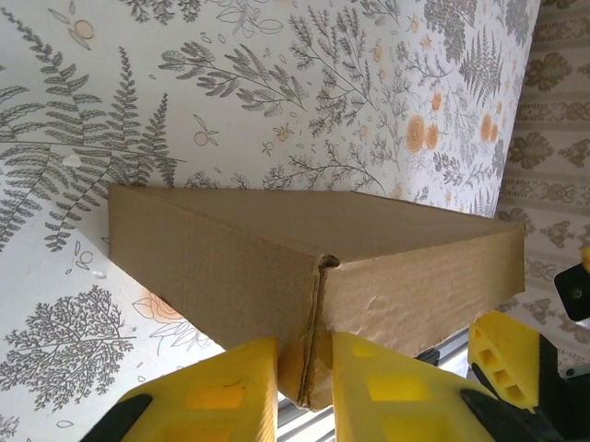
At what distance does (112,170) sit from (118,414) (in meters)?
0.145

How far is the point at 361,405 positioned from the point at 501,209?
2.381 feet

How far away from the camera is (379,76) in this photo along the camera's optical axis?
318mm

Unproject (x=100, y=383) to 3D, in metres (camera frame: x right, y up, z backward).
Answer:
(-0.107, -0.088, -0.193)

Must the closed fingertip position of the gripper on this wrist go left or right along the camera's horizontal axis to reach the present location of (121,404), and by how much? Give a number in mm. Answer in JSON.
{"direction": "left", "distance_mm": 32}

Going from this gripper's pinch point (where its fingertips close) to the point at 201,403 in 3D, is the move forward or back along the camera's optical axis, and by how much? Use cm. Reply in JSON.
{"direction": "back", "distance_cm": 2.2}

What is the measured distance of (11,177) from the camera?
0.489 feet

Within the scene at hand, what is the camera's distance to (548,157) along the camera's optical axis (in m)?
0.629

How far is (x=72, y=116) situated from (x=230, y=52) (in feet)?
0.311

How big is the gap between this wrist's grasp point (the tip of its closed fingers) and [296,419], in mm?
280

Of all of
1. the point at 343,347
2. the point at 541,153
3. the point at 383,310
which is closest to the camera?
the point at 343,347

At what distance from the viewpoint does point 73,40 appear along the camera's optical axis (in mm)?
155

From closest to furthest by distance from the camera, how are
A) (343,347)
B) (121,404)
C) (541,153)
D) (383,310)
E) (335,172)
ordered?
(121,404) < (343,347) < (383,310) < (335,172) < (541,153)

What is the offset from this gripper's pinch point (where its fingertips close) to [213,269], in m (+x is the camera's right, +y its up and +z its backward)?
(-0.030, 0.019, -0.024)

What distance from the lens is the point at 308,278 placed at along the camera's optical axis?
0.286 ft

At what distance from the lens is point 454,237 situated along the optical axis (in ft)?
0.491

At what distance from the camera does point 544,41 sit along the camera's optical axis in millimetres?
641

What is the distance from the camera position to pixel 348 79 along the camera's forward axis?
11.38 inches

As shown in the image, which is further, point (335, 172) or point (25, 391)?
point (335, 172)

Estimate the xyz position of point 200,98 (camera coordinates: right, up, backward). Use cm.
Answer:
(-5.5, 6.9, -20.2)

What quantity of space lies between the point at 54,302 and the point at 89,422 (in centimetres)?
7.4

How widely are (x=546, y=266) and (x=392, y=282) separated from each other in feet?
2.170

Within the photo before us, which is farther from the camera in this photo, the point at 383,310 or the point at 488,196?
the point at 488,196

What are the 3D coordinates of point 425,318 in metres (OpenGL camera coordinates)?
(0.046, -0.035, -0.130)

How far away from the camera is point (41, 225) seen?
160mm

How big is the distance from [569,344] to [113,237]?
28.55 inches

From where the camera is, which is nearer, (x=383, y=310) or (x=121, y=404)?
(x=121, y=404)
